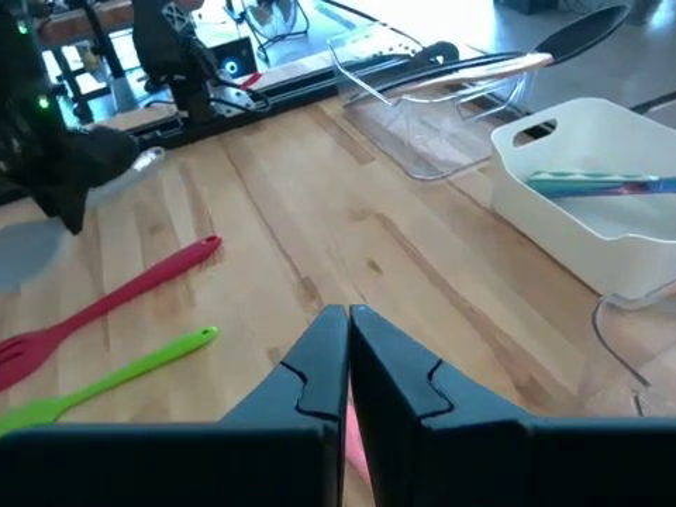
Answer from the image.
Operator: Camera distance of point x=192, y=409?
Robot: 36.0 cm.
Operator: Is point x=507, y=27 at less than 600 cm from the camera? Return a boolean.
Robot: True
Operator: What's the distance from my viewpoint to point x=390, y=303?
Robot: 41.9 cm.
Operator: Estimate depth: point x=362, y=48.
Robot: 81.5 cm.
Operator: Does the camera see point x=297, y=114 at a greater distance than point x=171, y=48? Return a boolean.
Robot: True
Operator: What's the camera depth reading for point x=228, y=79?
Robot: 73.8 cm.
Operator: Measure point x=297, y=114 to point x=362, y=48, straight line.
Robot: 21.0 cm.
